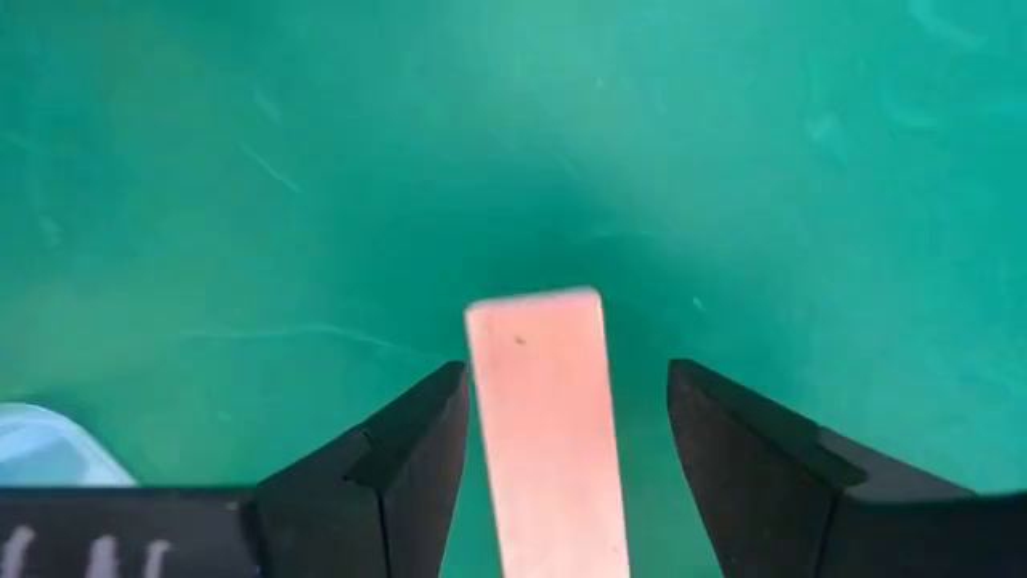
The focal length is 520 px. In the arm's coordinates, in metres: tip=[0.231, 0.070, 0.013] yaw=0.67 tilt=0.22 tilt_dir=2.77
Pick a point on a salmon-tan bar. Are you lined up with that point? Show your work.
Salmon-tan bar: pixel (546, 434)
Where the gripper would land: (566, 380)
Error right in the picture: about -0.003 m
Error up in the picture: about -0.010 m
Picture right, in the arm's axes = (cos(yaw), sin(yaw)) = (cos(0.67), sin(0.67)) = (0.784, 0.621)
Picture up, in the arm's axes = (-sin(yaw), cos(yaw)) = (-0.621, 0.784)
Move = error right * picture right + error up * picture up = -0.003 * (0.784, 0.621) + (-0.010) * (-0.621, 0.784) = (0.004, -0.010) m
New position = tip + move = (0.231, 0.070) + (0.004, -0.010) = (0.235, 0.060) m
Length of the move = sqrt(0.004^2 + (-0.010)^2) = 0.011 m
Lined up (within 0.02 m)? 0.011 < 0.02, so yes
